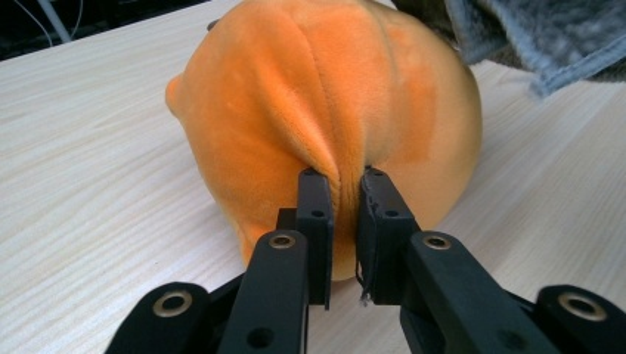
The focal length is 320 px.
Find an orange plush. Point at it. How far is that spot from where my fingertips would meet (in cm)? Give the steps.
Where the fingertips would meet: pixel (340, 198), depth ≈ 11.4 cm
Orange plush: pixel (310, 95), depth ≈ 10.6 cm
Forward = object depth − fingertip depth = 10.6 − 11.4 = -0.8 cm
Right of the fingertips ≈ -1.0 cm
Down from the fingertips ≈ -3.5 cm
Straight-line distance = √(forward² + right² + down²) = √((-0.8)² + (-1.0)² + (-3.5)²) = 3.7 cm
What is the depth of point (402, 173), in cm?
11.4
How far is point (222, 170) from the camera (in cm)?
11.1
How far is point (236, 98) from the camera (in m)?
0.12
